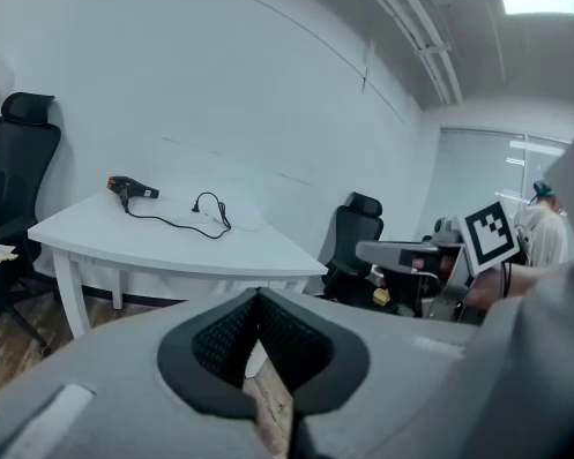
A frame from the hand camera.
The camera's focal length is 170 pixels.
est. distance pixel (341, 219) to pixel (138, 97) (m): 1.62
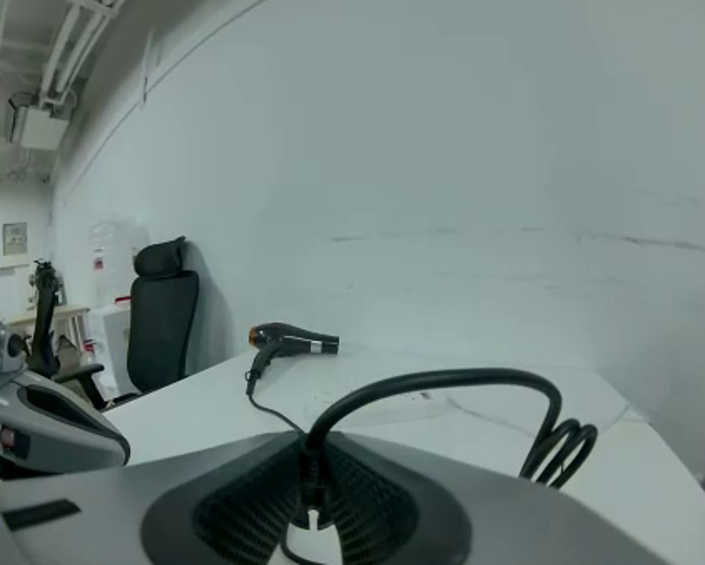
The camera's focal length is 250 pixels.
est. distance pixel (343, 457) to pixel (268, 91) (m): 1.06
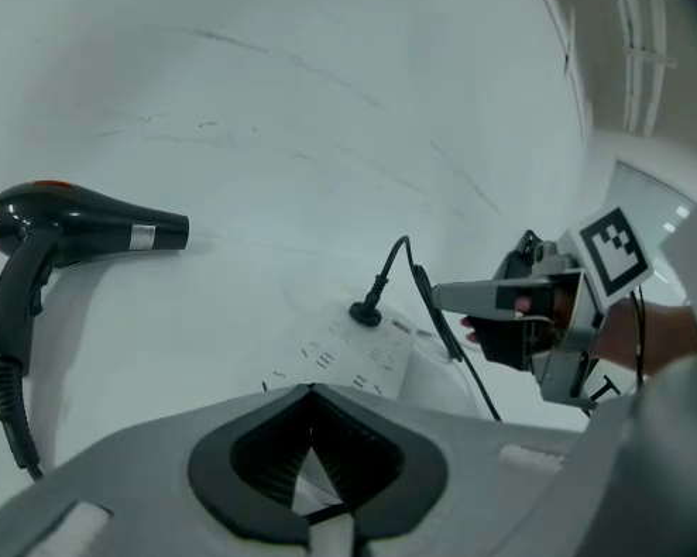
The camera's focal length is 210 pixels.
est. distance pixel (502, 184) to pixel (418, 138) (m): 0.49
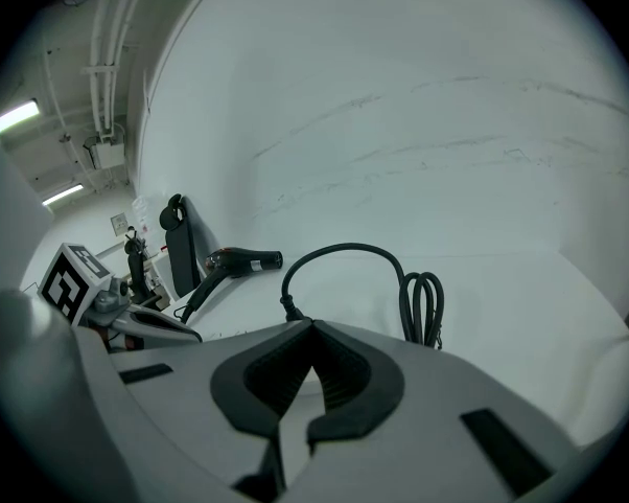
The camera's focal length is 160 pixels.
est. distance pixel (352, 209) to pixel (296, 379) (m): 0.30
